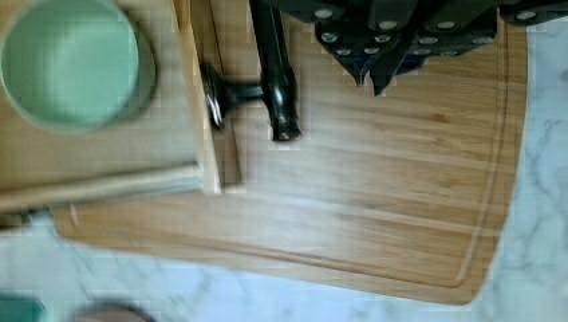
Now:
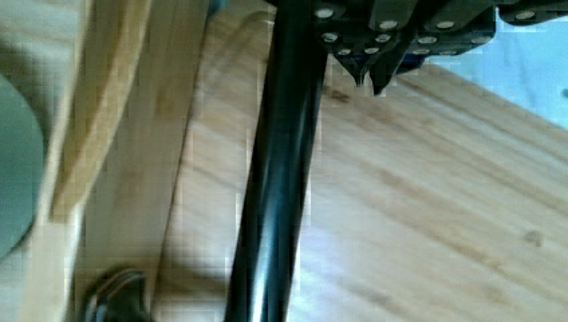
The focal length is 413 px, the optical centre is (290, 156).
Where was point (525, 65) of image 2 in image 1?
out of view
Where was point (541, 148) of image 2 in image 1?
out of view
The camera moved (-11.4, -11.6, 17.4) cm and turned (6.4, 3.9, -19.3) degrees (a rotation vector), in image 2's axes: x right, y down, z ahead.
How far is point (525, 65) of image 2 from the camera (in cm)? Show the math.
In image 1: out of view, so can't triangulate
Depth by eye: about 24.7 cm
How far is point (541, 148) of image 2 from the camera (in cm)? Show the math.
In image 1: out of view, so can't triangulate
Depth by eye: about 22.5 cm
